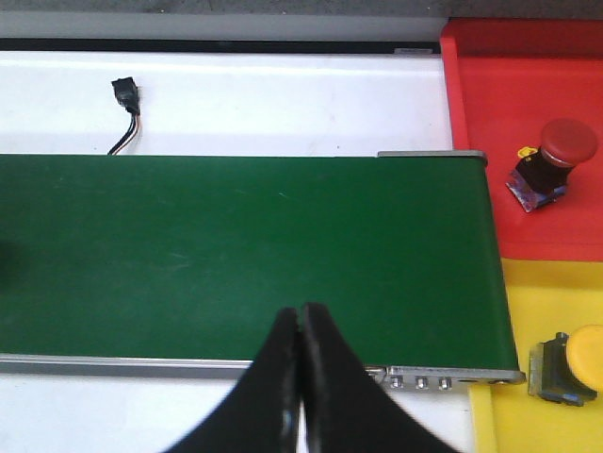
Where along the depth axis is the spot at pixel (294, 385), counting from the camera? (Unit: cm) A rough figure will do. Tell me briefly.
The camera is 8 cm from the spot at pixel (294, 385).
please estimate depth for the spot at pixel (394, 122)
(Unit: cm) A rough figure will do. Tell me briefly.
About 44 cm.
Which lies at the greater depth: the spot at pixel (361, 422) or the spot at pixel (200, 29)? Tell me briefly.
Farther: the spot at pixel (200, 29)
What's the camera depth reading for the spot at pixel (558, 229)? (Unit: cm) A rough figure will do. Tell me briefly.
38 cm, roughly.
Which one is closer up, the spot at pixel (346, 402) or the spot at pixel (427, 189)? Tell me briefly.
The nearer one is the spot at pixel (346, 402).
